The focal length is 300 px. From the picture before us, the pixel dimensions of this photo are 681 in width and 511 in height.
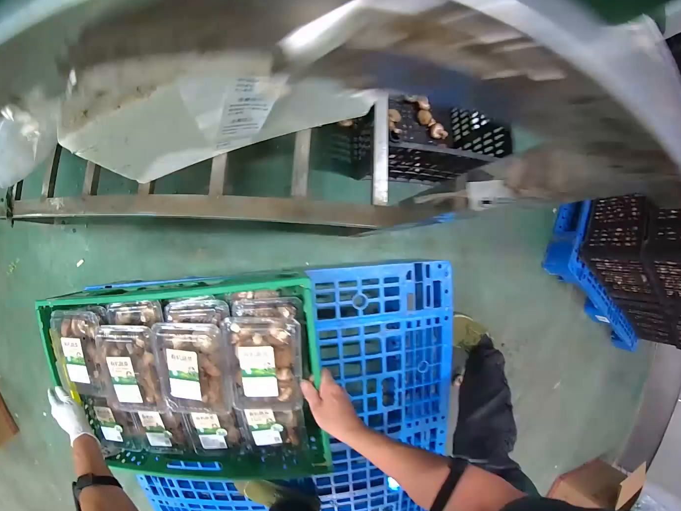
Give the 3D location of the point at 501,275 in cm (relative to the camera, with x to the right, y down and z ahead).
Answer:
(57.0, 7.0, 97.0)

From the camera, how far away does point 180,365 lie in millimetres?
426

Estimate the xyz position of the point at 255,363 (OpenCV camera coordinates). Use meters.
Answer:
(-0.137, 0.173, 0.452)

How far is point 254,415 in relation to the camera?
1.710 ft

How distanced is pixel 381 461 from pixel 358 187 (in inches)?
27.58

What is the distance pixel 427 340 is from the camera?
2.502 ft

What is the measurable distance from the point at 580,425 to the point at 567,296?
3.658 ft

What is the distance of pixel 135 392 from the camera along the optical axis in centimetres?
40.9

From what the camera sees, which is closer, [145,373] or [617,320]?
[145,373]

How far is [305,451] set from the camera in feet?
1.844

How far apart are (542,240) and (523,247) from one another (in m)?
0.108

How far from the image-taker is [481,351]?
805 millimetres

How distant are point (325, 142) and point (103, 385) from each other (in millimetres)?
824

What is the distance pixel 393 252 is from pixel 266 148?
0.476 metres

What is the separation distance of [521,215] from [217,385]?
108.2 cm

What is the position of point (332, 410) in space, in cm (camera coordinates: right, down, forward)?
(-1.2, 24.5, 43.5)

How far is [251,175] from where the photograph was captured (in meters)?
0.804

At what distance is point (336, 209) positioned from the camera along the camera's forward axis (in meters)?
0.514

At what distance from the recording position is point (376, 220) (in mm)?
533
